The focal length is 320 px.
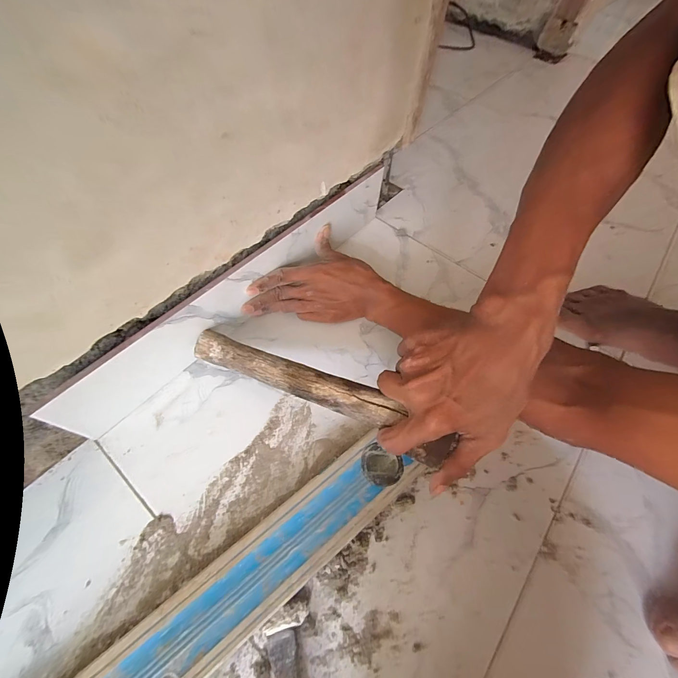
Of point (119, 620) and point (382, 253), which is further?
point (382, 253)

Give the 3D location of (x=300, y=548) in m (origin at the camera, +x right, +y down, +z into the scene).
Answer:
(-0.033, 0.180, 0.270)

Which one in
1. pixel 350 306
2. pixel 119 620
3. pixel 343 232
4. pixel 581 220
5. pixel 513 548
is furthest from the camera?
pixel 343 232

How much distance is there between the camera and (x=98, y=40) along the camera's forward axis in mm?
166

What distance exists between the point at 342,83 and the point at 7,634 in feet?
1.839

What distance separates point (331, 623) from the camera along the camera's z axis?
0.894 ft

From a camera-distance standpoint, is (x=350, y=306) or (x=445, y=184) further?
(x=445, y=184)

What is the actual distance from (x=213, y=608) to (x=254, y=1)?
1.434 ft

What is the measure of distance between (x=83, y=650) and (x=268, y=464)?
0.632 feet

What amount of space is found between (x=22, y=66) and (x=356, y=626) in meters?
0.430

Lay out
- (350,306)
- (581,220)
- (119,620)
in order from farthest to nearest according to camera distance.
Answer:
(350,306) > (119,620) > (581,220)

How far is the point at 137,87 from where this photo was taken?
189mm

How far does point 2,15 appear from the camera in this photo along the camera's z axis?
13.8 centimetres

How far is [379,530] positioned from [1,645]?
320 mm

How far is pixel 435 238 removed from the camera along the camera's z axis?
0.519 metres

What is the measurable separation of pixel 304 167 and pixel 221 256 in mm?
129

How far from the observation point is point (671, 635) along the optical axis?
26.7 cm

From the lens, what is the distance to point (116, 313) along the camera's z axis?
10.52 inches

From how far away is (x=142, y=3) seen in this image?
6.71 inches

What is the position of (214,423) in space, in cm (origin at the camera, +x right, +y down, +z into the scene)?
(-14.0, 9.5, 35.5)

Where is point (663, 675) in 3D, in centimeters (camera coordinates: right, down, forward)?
(27.3, 28.3, 26.5)

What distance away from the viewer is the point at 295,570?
10.30 inches

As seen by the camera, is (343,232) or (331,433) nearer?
(331,433)
